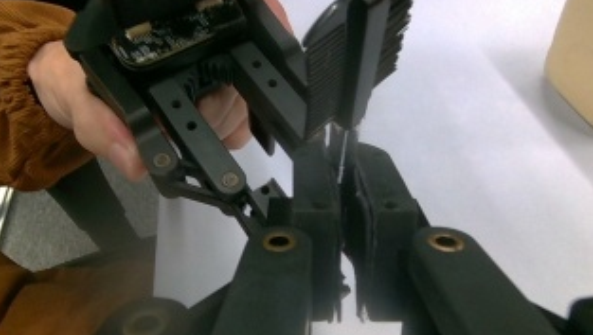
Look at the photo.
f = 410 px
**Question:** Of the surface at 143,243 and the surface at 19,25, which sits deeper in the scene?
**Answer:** surface at 143,243

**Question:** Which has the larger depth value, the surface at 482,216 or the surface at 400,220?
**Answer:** surface at 482,216

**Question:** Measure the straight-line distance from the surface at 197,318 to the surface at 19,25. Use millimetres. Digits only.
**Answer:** 240

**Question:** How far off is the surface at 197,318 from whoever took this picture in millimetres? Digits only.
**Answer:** 60

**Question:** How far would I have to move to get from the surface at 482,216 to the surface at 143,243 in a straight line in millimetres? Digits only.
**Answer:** 421

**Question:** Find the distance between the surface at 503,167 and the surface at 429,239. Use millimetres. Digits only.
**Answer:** 237

